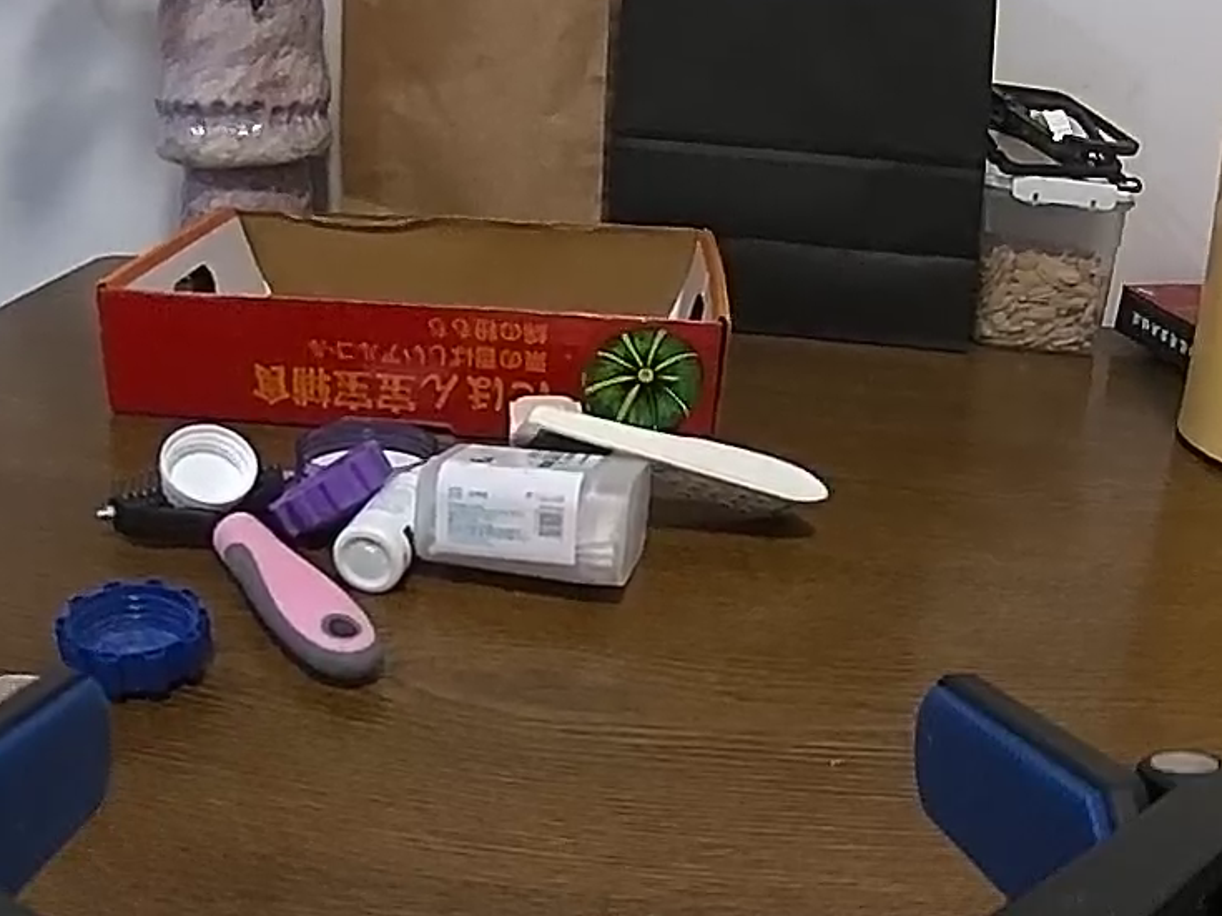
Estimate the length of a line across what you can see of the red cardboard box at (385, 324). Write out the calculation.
Actual size ≈ 32.3 cm
Opposite edges: (101, 315), (727, 336)
Size in pixels = √((727 − 101)² + (336 − 315)²) = 626 px
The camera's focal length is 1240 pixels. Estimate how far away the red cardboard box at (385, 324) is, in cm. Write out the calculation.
Distance = focal length × actual size ÷ size in pixels = 1240 × 32.3 ÷ 626 = 64.0 cm
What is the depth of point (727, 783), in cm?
36.4
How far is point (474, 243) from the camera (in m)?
0.82
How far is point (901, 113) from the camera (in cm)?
77.6
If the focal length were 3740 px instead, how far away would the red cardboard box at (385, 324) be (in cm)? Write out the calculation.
Distance = focal length × actual size ÷ size in pixels = 3740 × 32.3 ÷ 626 = 193.0 cm
